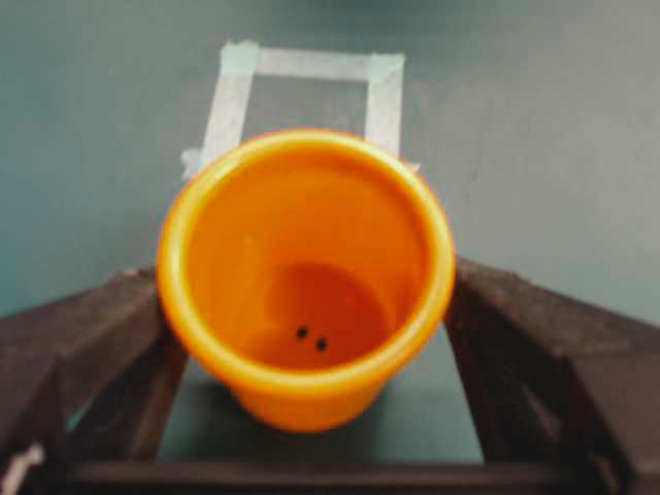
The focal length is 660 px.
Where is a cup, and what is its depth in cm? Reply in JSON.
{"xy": [305, 250], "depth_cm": 16.1}
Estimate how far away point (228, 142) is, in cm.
21.5
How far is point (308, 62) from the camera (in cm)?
23.4
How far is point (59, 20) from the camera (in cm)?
24.5
